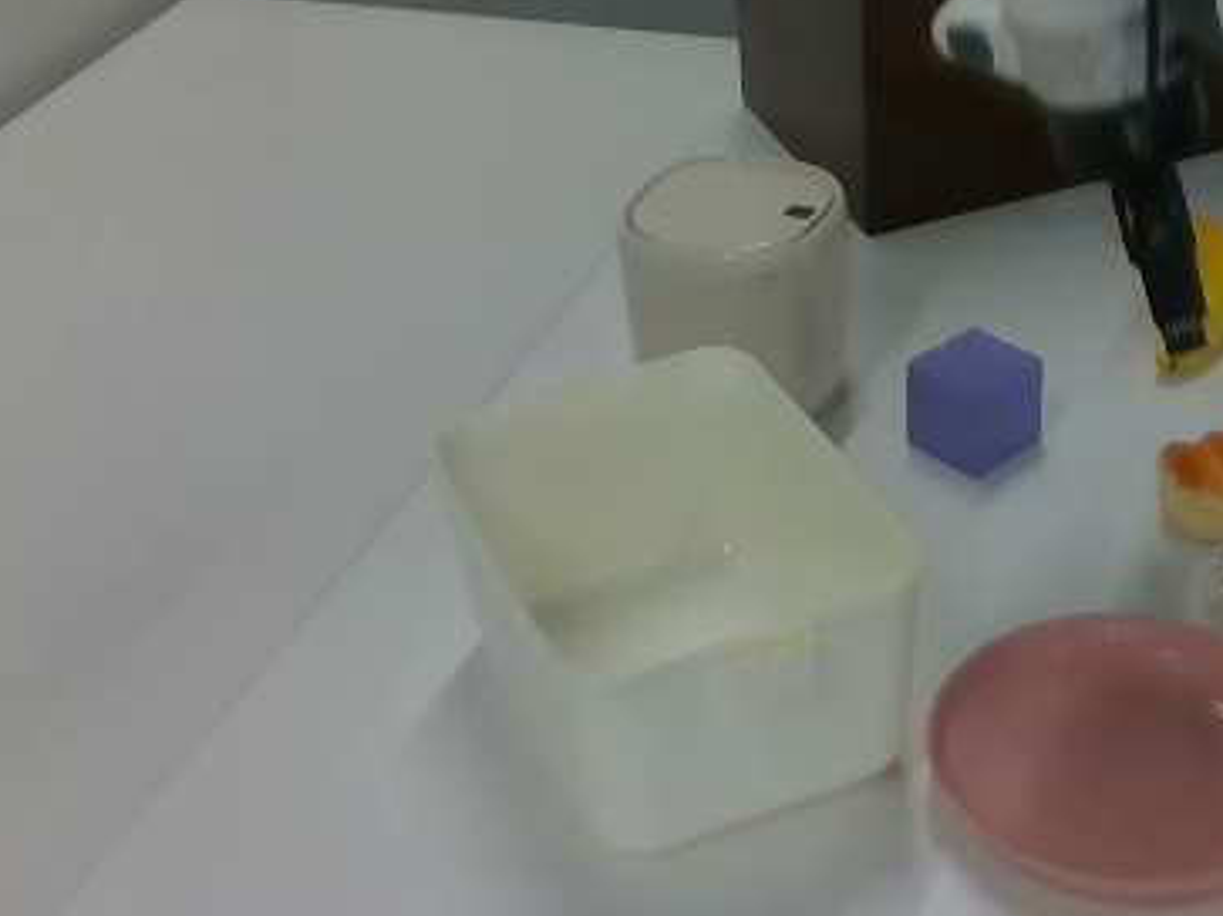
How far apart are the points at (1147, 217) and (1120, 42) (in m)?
0.107
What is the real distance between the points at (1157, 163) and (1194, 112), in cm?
3.0
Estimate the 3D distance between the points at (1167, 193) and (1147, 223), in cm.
1.9
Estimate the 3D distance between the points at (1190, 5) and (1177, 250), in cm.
18.6
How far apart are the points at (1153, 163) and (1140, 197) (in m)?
0.020
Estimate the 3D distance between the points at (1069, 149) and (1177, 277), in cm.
8.3
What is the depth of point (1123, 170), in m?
1.007
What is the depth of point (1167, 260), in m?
1.009
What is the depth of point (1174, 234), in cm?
100.2
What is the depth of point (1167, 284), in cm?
101.8
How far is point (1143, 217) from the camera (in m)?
1.027
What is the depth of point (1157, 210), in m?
1.019
